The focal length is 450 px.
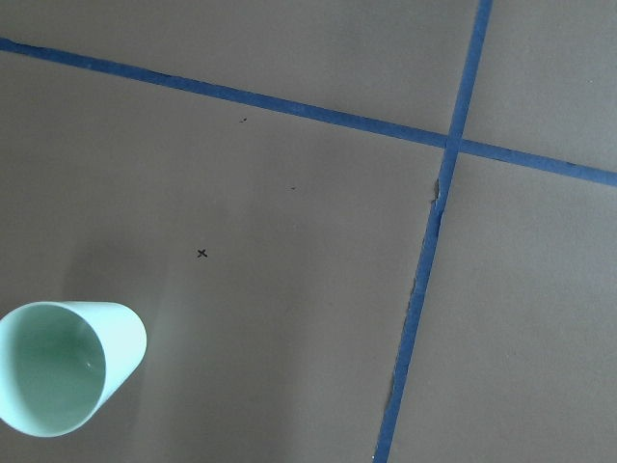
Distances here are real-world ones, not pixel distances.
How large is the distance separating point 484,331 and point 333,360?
0.372ft

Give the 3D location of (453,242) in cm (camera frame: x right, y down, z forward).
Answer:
(10.7, 0.9, 33.1)

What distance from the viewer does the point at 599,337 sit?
0.325 meters

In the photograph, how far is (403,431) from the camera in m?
0.327

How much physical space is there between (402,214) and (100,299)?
0.236m

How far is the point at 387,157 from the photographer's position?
0.335m

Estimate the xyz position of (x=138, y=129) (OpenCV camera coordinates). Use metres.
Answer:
(-0.131, -0.077, 0.342)

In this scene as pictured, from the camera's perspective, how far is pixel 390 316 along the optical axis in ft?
1.083

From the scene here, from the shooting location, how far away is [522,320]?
0.327 meters

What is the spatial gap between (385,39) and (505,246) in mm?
180

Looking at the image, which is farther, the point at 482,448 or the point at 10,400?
the point at 482,448

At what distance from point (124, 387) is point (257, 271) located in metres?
0.132

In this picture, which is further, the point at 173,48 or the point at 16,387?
the point at 173,48

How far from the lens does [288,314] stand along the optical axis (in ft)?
1.092

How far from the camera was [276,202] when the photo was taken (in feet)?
1.103

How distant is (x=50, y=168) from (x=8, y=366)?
0.150 meters

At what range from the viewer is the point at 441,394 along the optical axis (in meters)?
0.327

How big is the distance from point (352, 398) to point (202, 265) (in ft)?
0.488

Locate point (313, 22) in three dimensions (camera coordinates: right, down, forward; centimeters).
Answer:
(0.3, -15.8, 34.0)

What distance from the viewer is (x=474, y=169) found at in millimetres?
332

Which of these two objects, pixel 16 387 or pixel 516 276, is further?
pixel 516 276
